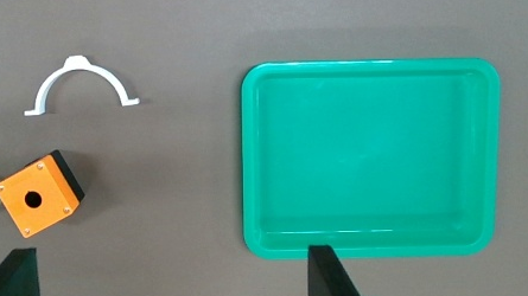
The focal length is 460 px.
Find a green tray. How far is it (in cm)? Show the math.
Pixel: (368, 156)
Edges: (242, 160), (497, 156)
Span in pixels = sqrt((497 - 242)**2 + (160 - 156)**2) = 255 px
Physical span ~ 32.7 cm
Distance from the camera = focal length * physical span / span in pixels = 460 * 32.7 / 255 = 59.0 cm
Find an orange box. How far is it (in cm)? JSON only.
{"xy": [35, 195], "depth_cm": 57.6}
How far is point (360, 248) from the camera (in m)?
0.607
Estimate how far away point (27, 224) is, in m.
0.572
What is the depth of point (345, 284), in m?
0.122
